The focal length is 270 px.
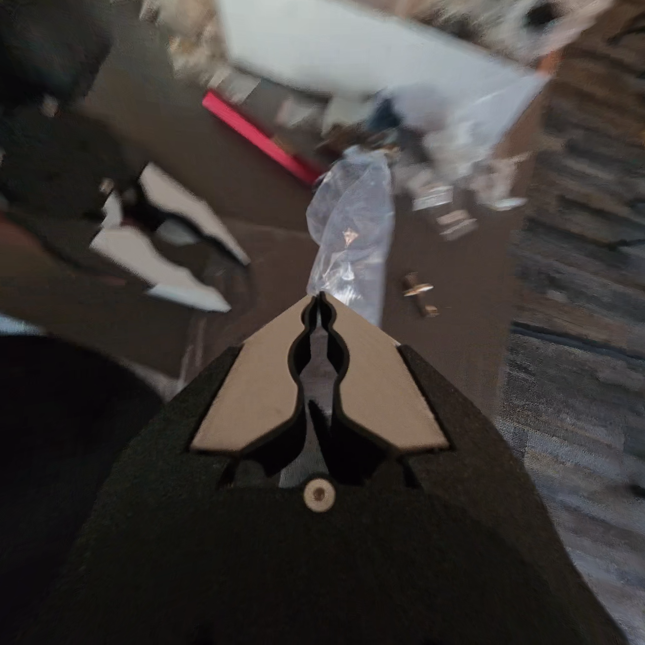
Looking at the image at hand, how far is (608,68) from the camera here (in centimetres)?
209.4

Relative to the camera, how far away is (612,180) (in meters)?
1.809

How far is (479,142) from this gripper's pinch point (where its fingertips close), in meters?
0.300

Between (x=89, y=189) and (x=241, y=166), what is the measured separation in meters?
0.166

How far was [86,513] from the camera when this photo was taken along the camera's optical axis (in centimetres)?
18.5

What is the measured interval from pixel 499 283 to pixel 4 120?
379 mm

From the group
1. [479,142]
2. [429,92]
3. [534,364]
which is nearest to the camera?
[429,92]

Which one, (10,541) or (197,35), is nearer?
(10,541)

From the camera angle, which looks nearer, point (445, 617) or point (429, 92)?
point (445, 617)

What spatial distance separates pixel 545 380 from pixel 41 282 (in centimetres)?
186.0

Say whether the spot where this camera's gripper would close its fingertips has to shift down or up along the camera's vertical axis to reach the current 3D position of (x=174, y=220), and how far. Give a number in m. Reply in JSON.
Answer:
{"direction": "up", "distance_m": 0.064}

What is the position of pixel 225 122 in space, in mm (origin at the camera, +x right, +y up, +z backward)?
(-108, 224, -302)

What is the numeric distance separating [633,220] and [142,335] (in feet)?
8.874

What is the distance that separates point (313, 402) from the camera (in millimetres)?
235

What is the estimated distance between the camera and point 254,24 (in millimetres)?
285

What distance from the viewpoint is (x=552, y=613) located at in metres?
0.038

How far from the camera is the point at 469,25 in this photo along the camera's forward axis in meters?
0.251

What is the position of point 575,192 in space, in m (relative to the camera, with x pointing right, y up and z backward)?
(1.638, 0.838, -1.751)

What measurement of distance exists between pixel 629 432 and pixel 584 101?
227.6cm

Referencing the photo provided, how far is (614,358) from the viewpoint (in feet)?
4.845

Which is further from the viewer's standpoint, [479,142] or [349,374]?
[479,142]

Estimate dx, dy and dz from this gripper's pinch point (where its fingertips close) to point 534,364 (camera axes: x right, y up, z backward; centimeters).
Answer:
(111.6, -23.5, -127.2)

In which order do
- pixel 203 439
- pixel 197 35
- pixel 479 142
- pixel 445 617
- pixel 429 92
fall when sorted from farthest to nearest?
pixel 197 35, pixel 479 142, pixel 429 92, pixel 203 439, pixel 445 617

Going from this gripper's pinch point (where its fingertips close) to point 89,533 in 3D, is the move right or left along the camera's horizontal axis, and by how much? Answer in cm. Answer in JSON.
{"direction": "left", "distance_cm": 4.2}

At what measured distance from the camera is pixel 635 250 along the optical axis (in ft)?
5.493

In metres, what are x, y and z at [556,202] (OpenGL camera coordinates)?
(1.482, 0.759, -1.714)

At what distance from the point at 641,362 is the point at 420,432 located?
2.244 m
